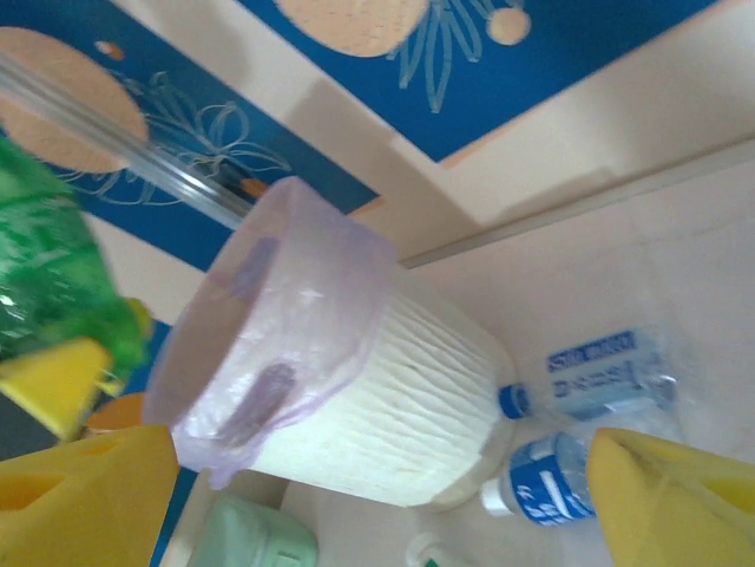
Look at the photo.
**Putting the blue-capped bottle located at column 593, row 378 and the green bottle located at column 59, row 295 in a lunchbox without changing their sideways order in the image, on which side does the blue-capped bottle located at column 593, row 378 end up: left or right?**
Right

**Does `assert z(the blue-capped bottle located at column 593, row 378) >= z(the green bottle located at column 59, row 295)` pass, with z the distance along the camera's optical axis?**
Yes

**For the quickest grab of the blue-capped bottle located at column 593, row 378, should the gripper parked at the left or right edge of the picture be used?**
Right

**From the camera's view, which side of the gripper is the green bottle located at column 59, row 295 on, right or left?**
Left

